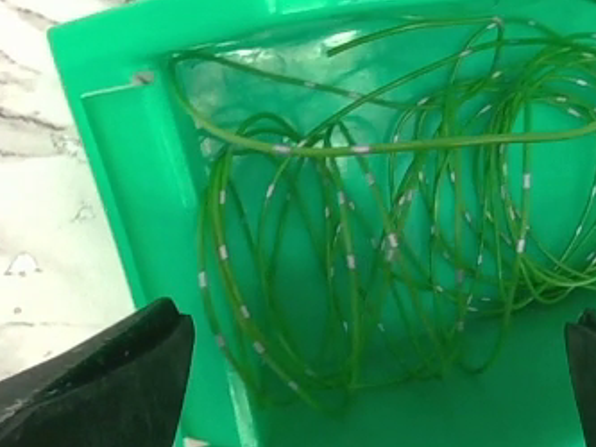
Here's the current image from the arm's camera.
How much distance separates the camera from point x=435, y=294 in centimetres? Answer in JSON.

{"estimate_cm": 21.9}

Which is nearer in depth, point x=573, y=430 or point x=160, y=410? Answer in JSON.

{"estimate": "point x=160, y=410"}

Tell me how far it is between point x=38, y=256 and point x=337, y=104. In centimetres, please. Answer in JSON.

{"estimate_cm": 9.1}

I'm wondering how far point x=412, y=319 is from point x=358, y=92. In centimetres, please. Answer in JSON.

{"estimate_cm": 7.2}

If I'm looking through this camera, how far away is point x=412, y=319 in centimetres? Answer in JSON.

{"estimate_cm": 21.9}

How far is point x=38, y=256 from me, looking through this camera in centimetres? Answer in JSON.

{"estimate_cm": 20.0}

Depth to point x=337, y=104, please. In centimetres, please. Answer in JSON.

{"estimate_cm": 20.4}

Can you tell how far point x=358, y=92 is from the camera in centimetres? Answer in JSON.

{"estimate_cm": 20.5}

